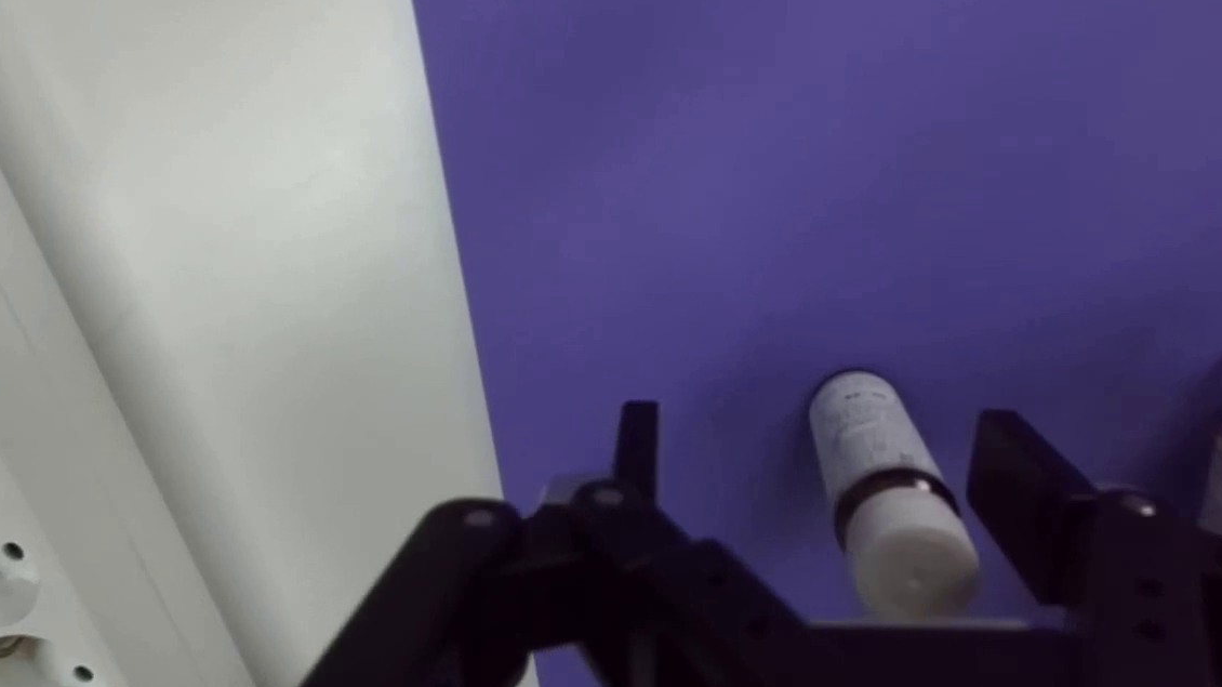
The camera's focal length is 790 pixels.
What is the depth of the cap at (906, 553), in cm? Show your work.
Real span ≈ 2.0 cm
Endpoints: (852, 568), (968, 538)
Span in pixels = √((968 − 852)² + (568 − 538)²) = 120 px
Depth = focal length × real span ÷ span in pixels = 790 × 2.0 ÷ 120 = 13.2 cm
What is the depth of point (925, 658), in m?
0.091
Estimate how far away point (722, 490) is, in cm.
22.3
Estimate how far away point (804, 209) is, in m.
0.196
